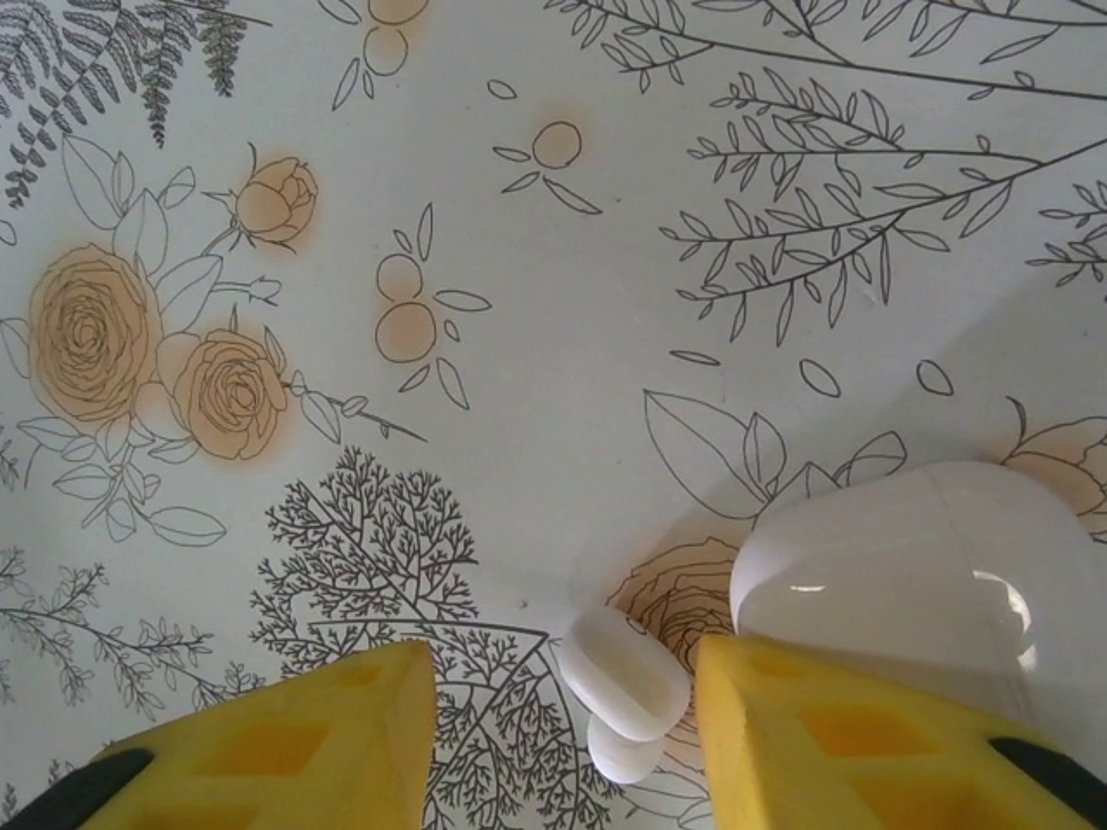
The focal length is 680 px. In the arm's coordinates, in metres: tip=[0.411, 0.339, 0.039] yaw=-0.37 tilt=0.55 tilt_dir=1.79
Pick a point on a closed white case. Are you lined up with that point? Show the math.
Closed white case: pixel (908, 580)
Spot straight below the gripper: (595, 639)
Gap right in the picture ~ 0.044 m
Gap up in the picture ~ 0.014 m
Picture right, in the arm's axes = (cos(yaw), sin(yaw)) = (cos(-0.37), sin(-0.37)) = (0.932, -0.362)
Picture up, in the arm's axes = (-sin(yaw), cos(yaw)) = (0.362, 0.932)
Move = gap right * picture right + gap up * picture up = 0.044 * (0.932, -0.362) + 0.014 * (0.362, 0.932) = (0.046, -0.003) m
New position = tip + move = (0.411, 0.339) + (0.046, -0.003) = (0.457, 0.336) m
Length of the move = sqrt(0.046**2 + (-0.003)**2) = 0.046 m
Lined up (within 0.02 m)? 0.046 >= 0.02, so no
